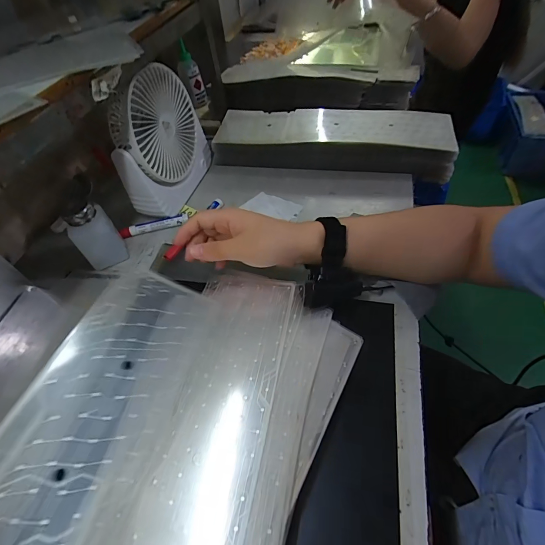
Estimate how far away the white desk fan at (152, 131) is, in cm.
51.4
